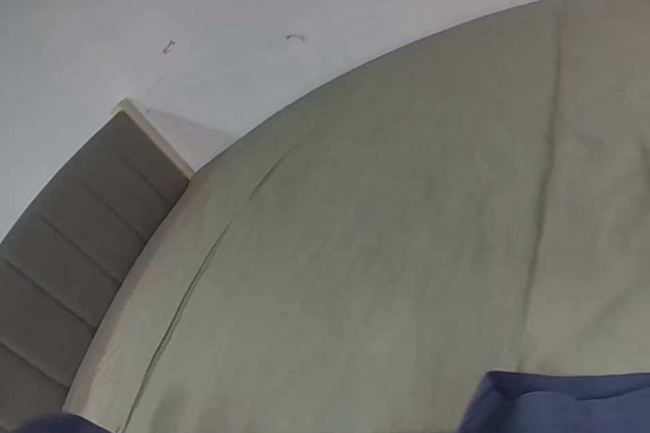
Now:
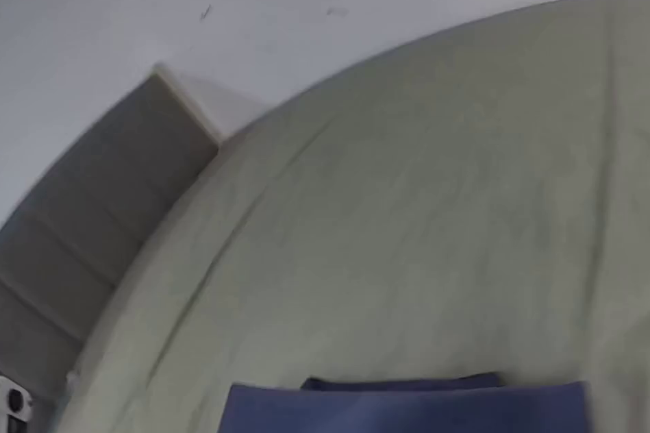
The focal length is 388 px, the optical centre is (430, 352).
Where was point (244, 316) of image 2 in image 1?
[211, 353]
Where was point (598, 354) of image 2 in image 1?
[535, 369]
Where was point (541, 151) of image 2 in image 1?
[483, 166]
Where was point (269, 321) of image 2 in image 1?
[233, 357]
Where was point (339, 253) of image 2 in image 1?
[294, 285]
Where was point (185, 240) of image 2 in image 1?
[159, 278]
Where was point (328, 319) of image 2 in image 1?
[284, 352]
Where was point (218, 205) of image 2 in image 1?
[187, 241]
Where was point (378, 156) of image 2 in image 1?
[332, 184]
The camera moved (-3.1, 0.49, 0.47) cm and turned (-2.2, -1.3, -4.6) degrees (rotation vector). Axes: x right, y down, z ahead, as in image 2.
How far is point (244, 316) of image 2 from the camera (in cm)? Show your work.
Same point in image 1: (211, 353)
Lens distortion: too large to triangulate
Depth ~ 36.8 cm
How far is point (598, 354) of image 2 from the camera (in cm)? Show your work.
Same point in image 1: (535, 369)
Lens distortion: too large to triangulate
Depth ~ 20.2 cm
